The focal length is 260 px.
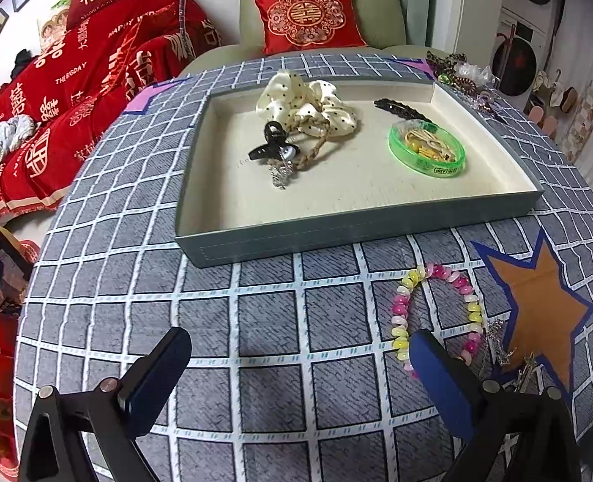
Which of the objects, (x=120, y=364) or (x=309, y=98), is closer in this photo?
(x=120, y=364)

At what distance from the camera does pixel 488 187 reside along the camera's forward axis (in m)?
0.19

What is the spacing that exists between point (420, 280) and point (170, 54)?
1.01 m

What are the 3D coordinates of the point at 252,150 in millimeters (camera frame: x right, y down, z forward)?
(-37, -77, 210)

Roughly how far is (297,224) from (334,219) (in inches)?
0.80

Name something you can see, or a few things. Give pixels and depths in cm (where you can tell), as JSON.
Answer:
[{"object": "cream scrunchie", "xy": [309, 105], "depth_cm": 21.8}, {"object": "grey tray", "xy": [338, 236], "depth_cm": 15.8}, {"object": "flat black clip", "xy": [400, 109], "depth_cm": 25.7}, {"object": "green dish", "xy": [427, 147], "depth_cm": 21.0}, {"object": "red-covered sofa", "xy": [64, 92]}]

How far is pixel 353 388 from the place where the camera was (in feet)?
0.39

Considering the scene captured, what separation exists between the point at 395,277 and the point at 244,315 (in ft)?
0.31

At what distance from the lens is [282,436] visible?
0.347 feet

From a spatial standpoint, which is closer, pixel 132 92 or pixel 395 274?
pixel 395 274

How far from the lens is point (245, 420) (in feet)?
0.36

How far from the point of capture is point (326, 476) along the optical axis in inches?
3.57

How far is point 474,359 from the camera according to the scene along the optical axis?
117mm

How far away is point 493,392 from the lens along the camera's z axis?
0.06 meters

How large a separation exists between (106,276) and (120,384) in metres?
0.14

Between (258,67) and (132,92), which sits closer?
(258,67)

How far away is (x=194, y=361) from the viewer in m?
0.13

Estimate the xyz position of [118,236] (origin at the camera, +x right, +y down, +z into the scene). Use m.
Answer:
(-0.154, -0.005, 0.188)
